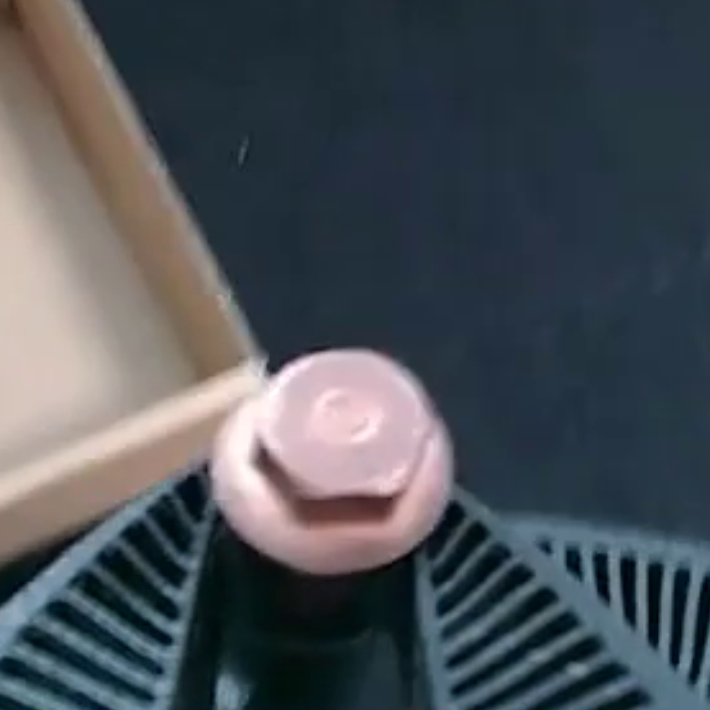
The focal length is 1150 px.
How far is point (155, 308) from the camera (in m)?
0.270
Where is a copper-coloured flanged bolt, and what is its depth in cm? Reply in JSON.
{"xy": [334, 465], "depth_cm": 10.5}
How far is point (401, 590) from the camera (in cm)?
11.3
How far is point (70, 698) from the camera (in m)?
0.089
